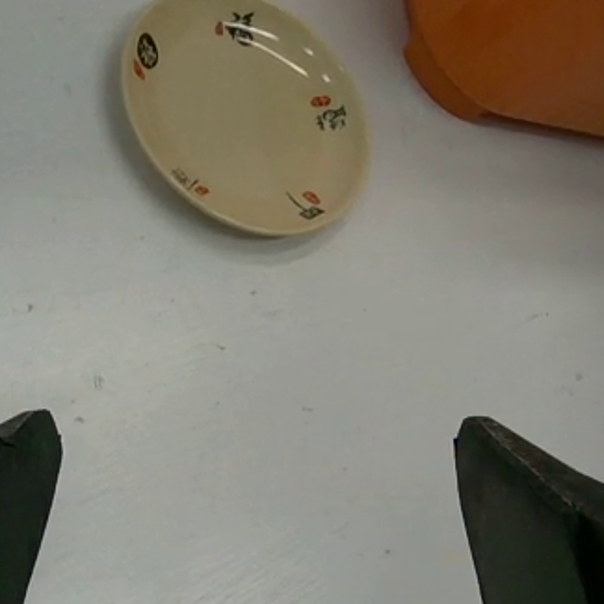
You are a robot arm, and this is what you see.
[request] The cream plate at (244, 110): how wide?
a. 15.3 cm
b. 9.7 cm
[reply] a.
